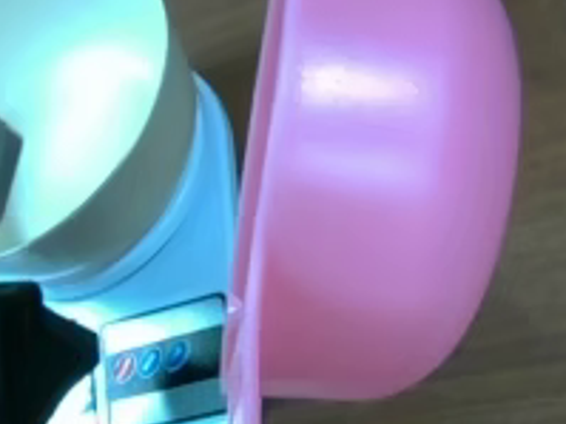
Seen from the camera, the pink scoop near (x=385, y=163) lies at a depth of 10 cm.
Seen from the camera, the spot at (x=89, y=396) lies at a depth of 43 cm.
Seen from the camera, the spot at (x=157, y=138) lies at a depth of 39 cm.
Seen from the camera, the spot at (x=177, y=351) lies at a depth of 42 cm.
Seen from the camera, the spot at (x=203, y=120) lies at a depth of 46 cm.
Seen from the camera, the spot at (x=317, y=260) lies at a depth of 10 cm.
